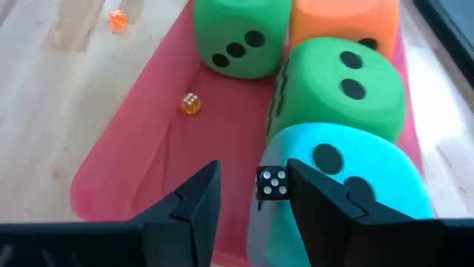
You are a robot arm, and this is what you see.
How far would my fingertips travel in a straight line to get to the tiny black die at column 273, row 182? roughly 0.3 in
